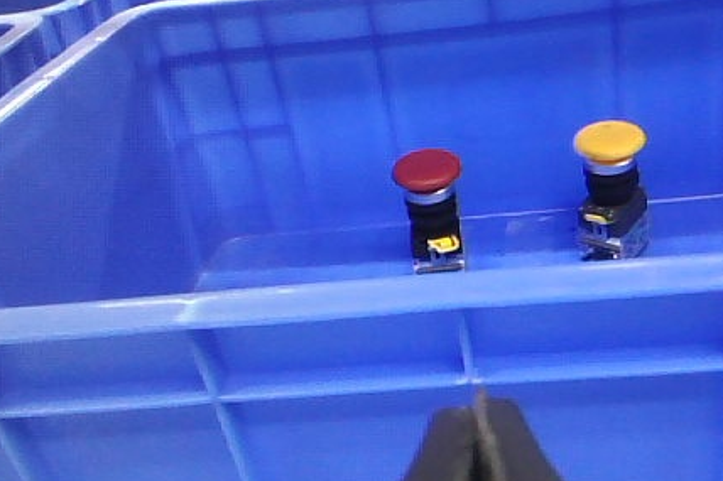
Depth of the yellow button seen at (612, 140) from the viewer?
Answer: 0.45 meters
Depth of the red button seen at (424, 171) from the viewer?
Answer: 0.46 meters
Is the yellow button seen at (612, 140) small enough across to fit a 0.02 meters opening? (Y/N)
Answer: N
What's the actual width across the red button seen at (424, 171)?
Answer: 0.04 meters
